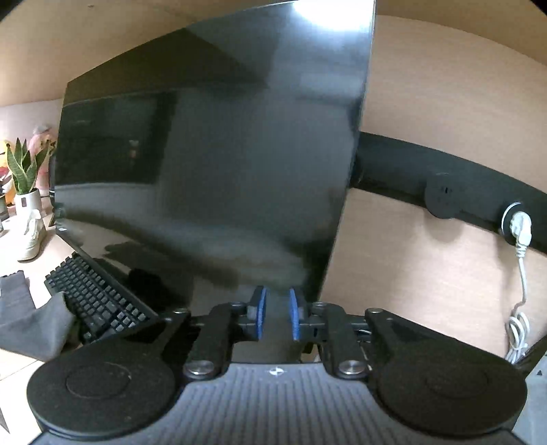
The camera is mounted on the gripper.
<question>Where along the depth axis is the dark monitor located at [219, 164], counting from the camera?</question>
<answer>9 inches</answer>
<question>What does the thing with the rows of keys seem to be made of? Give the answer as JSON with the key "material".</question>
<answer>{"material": "plastic"}</answer>
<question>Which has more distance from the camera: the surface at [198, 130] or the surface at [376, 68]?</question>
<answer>The surface at [376, 68]</answer>
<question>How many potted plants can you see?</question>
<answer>One</answer>
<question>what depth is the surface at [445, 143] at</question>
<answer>11 inches</answer>
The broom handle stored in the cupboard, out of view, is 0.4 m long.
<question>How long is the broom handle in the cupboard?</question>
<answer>The broom handle in the cupboard is 0.4 m long.</answer>
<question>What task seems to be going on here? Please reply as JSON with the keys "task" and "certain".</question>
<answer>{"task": "unclear, perhaps tidying or handling things on a desk", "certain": false}</answer>
